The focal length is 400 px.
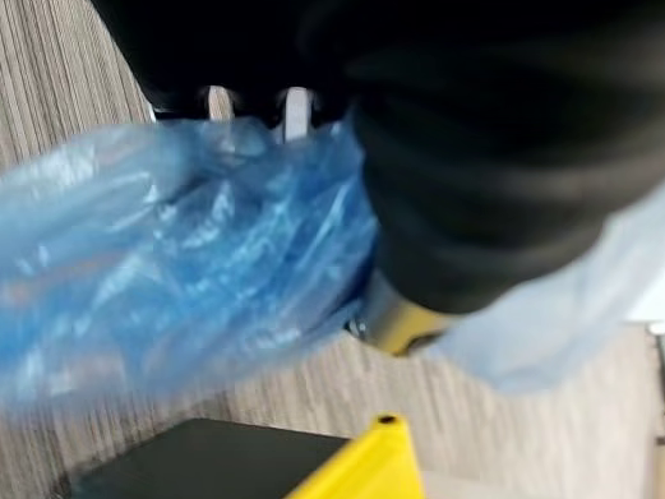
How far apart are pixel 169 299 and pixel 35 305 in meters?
0.029

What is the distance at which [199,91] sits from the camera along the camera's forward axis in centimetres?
10.1

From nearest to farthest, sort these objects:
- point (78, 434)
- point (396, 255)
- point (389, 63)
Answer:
point (389, 63) → point (396, 255) → point (78, 434)

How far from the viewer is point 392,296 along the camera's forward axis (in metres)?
0.090

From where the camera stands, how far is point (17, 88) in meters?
0.517

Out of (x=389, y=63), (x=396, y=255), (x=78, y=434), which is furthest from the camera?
(x=78, y=434)

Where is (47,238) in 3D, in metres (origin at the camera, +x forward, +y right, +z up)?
(0.089, -0.064, 0.003)

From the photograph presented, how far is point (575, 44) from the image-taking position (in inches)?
1.73

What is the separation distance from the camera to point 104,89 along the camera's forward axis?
591 mm

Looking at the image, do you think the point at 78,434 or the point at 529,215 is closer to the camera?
the point at 529,215

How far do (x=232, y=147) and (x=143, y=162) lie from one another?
0.022m

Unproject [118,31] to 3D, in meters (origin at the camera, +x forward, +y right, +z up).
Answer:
(0.084, -0.044, 0.045)

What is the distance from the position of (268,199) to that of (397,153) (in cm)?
4.6

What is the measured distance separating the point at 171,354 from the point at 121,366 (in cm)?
1.2

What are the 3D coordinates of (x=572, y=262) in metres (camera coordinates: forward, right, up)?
(0.075, 0.044, -0.002)

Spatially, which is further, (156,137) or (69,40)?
(69,40)

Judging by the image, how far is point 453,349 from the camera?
12.3cm

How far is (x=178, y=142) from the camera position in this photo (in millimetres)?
105

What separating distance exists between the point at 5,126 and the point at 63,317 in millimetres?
561

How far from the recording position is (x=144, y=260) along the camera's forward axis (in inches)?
3.81

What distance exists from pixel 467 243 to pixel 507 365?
0.077 metres

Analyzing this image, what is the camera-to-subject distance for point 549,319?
0.490ft
